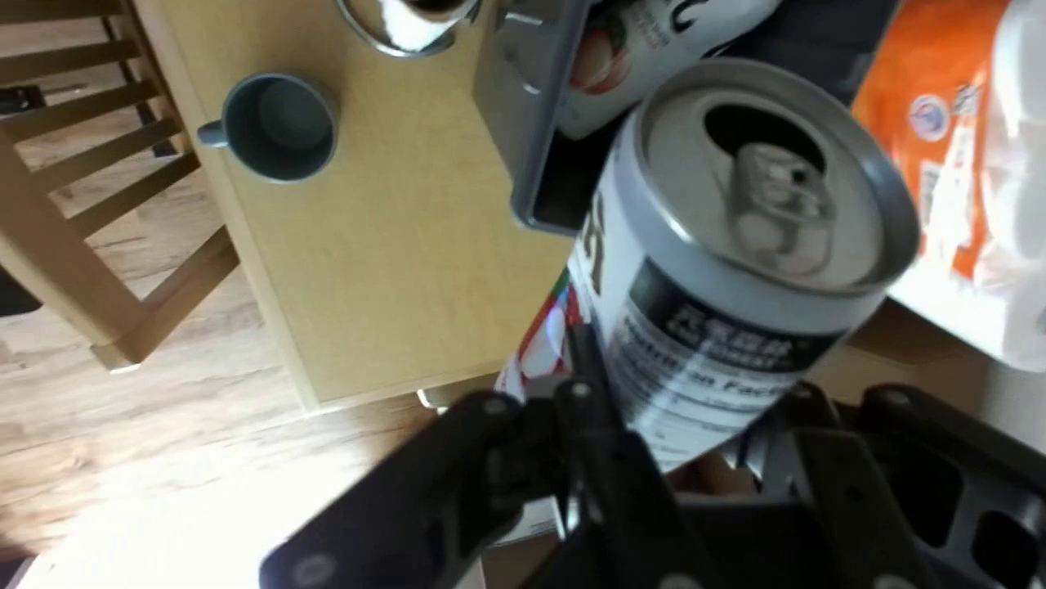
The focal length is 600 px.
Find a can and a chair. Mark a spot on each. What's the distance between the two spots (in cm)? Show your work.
Can: pixel (695, 361), depth ≈ 11.1 cm
Chair: pixel (68, 249), depth ≈ 50.6 cm
Gap across the image ≈ 42.1 cm
Depth gap = 50.6 - 11.1 = 39.5 cm
Straight-line distance = sqrt(gap across the image^2 + depth gap^2) = sqrt(42.1^2 + 39.5^2) = 57.7 cm
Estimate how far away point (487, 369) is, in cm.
74.4
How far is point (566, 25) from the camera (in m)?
0.241
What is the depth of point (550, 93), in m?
0.256
